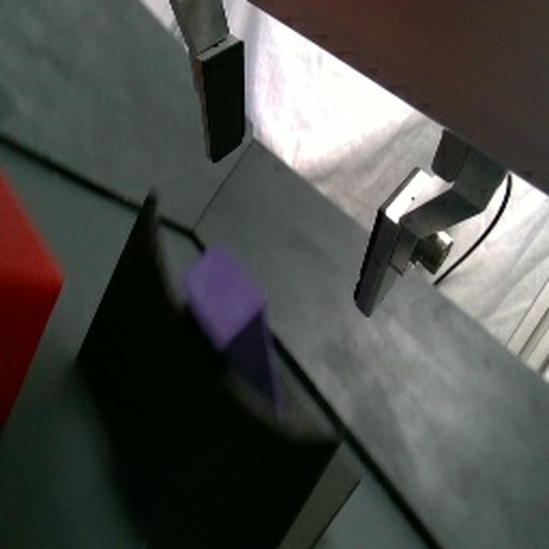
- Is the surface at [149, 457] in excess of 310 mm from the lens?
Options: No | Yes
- No
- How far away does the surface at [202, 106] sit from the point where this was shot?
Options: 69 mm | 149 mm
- 149 mm
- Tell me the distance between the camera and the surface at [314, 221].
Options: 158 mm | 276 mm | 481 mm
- 481 mm
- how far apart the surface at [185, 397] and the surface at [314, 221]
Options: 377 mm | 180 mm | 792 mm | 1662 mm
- 377 mm
